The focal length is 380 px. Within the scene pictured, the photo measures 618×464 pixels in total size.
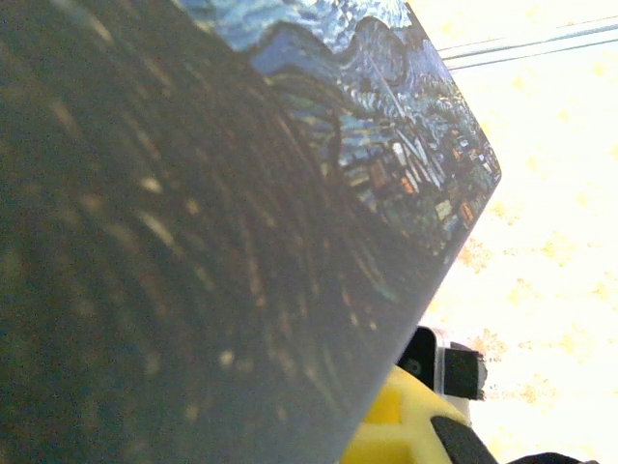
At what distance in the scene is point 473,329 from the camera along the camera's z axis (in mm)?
588

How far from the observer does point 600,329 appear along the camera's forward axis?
552 mm

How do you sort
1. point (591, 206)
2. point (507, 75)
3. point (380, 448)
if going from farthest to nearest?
point (507, 75) > point (591, 206) > point (380, 448)

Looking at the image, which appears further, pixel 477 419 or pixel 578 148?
pixel 578 148

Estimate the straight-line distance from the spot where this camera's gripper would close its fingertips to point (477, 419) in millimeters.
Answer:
588

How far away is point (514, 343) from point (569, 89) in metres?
0.424

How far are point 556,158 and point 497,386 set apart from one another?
0.372m

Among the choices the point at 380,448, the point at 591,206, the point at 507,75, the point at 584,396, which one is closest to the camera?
the point at 380,448

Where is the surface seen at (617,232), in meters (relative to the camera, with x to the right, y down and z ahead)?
(0.474, -0.001, 0.570)

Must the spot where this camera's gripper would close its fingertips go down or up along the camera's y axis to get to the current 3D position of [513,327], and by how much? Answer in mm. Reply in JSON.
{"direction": "down", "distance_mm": 109}

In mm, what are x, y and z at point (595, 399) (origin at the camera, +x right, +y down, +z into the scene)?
(415, 238, 538)

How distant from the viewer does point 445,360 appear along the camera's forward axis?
185mm

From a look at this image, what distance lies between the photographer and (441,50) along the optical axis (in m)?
0.644

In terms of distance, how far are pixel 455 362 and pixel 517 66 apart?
2.120ft

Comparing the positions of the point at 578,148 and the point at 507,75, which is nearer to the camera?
the point at 578,148

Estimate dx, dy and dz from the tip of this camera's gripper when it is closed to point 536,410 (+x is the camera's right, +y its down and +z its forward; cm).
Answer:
(33.8, 22.5, 45.6)

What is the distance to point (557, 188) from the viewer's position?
59.8 cm

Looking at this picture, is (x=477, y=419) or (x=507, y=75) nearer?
(x=477, y=419)

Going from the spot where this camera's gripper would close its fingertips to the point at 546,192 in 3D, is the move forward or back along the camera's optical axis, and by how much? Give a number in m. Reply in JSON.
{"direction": "forward", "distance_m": 0.508}

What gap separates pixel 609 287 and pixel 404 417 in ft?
2.173

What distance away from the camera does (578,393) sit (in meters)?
0.543

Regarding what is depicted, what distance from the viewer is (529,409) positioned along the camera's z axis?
21.73 inches

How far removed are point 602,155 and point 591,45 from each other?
186 mm

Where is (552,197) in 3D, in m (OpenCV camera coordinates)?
(0.395, -0.056, 0.598)

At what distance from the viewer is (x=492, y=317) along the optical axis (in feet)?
1.919

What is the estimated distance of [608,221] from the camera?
574 mm

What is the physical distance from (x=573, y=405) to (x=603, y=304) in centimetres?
15.3
